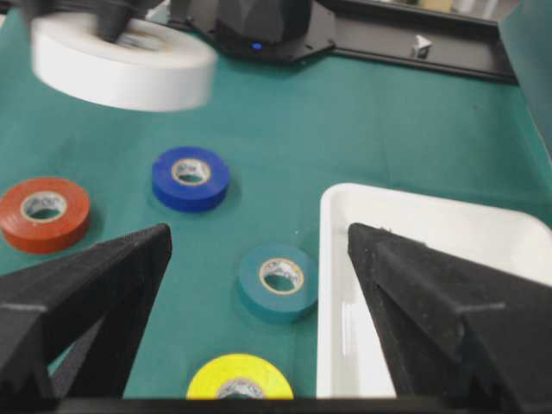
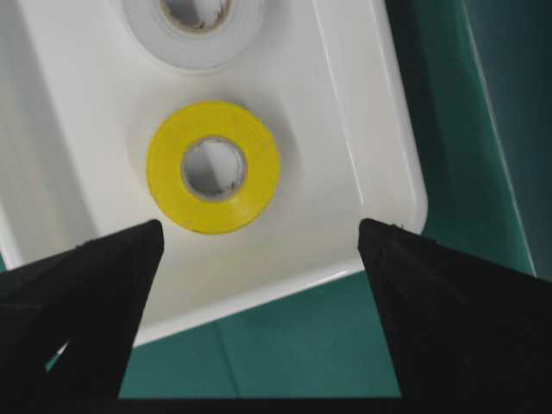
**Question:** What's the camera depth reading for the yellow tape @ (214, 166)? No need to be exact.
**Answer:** Depth: 314 millimeters.

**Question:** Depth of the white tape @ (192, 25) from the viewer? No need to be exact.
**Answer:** 297 millimeters, roughly.

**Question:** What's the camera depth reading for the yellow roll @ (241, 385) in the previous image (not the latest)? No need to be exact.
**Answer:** It's roughly 383 millimeters from the lens.

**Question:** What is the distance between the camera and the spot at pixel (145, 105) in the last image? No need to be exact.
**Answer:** That's 313 millimeters.

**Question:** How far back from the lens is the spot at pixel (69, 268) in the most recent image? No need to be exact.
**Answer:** That's 109 millimeters.

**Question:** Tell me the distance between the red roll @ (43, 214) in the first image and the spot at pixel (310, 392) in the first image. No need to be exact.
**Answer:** ~264 millimeters

